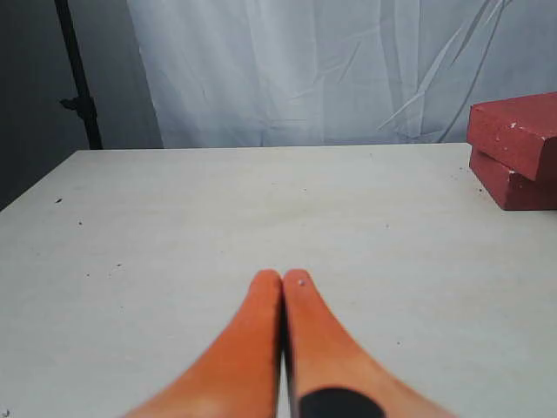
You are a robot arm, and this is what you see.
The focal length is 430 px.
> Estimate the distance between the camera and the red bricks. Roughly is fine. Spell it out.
forty-seven centimetres
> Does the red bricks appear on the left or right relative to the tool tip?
right
